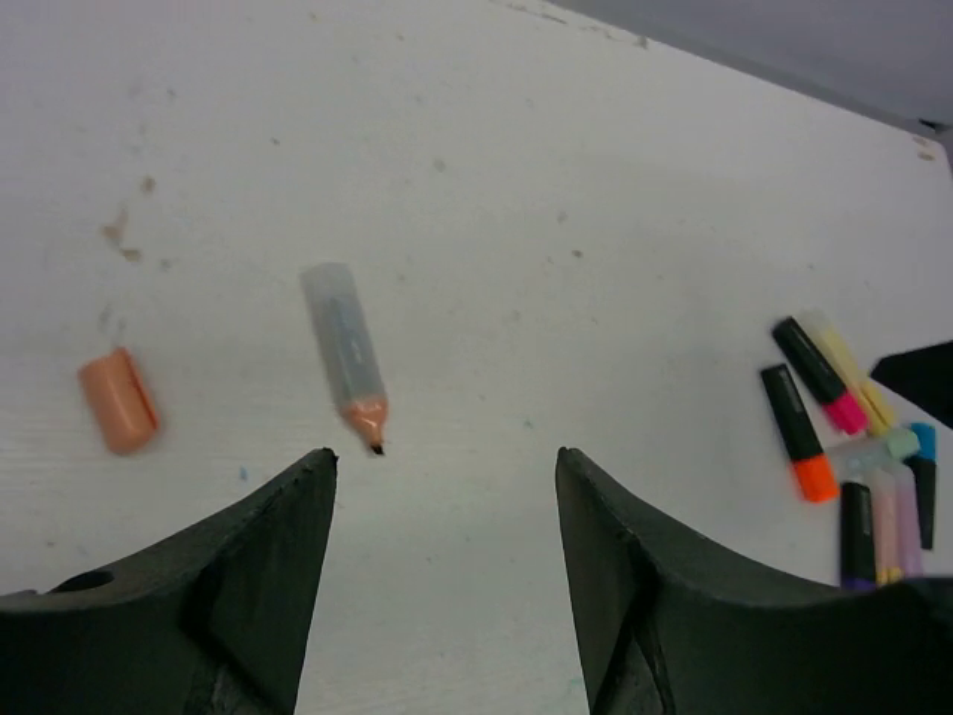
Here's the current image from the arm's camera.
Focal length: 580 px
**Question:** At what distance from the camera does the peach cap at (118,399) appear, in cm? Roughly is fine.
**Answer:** It's about 24 cm away.

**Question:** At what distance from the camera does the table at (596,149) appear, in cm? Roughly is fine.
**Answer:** It's about 42 cm away.

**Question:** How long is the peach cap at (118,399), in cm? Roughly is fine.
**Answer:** Maybe 4 cm.

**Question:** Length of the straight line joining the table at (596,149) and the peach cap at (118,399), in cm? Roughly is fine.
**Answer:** That's roughly 34 cm.

